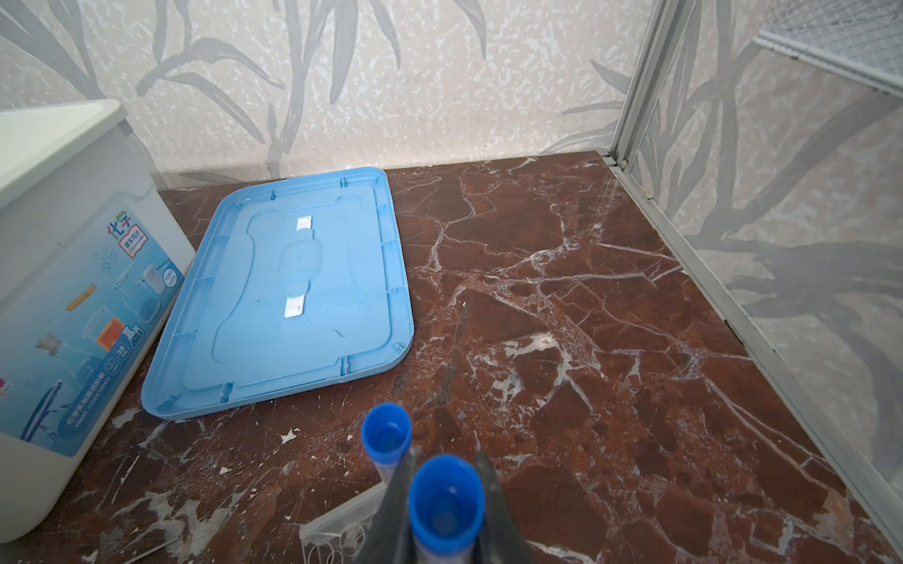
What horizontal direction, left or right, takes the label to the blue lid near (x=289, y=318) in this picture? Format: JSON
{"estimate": "right"}
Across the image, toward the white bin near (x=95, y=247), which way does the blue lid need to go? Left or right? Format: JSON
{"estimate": "left"}
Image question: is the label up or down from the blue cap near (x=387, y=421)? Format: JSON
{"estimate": "up"}
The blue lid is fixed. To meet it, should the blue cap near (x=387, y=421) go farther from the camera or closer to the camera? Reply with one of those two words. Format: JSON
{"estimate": "farther"}
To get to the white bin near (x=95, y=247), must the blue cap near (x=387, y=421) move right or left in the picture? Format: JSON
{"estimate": "left"}
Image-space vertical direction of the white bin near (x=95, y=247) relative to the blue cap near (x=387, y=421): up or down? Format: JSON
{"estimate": "up"}
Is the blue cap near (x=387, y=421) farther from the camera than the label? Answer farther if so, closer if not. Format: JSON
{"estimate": "closer"}
